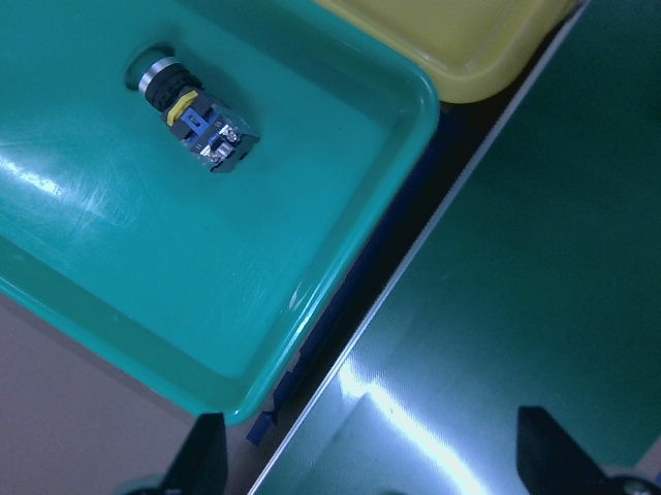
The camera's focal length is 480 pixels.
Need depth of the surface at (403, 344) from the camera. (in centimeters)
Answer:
24.0 cm
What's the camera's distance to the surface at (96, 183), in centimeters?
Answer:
31.3 cm
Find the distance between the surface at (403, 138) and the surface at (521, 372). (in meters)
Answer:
0.137 m
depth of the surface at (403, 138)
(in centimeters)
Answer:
26.7 cm
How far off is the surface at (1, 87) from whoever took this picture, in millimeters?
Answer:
310 mm
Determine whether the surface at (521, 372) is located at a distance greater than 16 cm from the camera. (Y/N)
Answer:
Y
